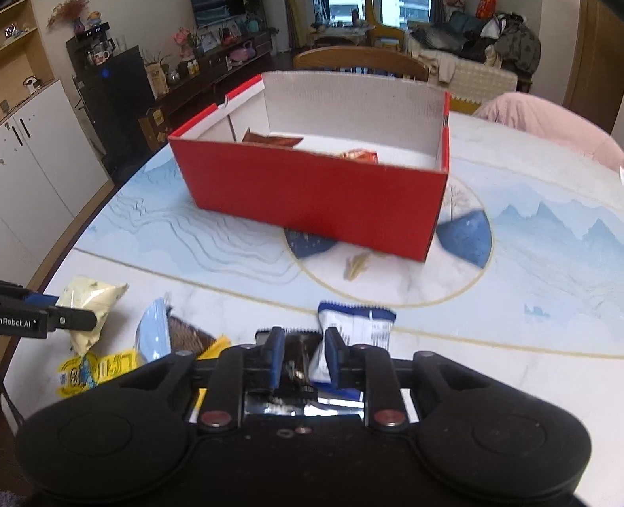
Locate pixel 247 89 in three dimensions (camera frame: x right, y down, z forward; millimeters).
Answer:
(-91, -236, 370)

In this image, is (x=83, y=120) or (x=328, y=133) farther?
(x=83, y=120)

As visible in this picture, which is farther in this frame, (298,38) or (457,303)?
(298,38)

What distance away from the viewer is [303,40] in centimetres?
386.3

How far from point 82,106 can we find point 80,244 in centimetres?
212.6

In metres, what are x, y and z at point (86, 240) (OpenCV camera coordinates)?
(-0.343, -0.024, 0.352)

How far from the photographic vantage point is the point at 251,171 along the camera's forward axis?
0.265 meters

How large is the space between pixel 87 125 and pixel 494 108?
2.493m

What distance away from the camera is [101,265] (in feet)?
1.034

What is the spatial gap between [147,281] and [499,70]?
208.8 centimetres

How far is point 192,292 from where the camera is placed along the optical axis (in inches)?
10.93

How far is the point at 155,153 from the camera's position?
204.1 cm

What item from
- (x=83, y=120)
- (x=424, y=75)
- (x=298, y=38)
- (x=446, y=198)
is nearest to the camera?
(x=446, y=198)

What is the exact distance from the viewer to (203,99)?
2.674m

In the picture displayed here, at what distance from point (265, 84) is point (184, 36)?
3121 millimetres

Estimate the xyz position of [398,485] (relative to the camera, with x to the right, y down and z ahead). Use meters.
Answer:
(0.015, 0.039, 0.037)

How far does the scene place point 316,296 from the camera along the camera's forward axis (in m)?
0.265

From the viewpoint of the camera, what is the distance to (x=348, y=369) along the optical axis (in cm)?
9.3

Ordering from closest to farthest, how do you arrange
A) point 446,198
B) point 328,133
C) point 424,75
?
point 446,198, point 328,133, point 424,75

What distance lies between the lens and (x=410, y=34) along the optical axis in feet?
6.371

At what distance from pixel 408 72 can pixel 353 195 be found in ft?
2.628

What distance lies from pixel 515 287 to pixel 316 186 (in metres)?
0.224

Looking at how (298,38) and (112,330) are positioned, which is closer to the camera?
(112,330)
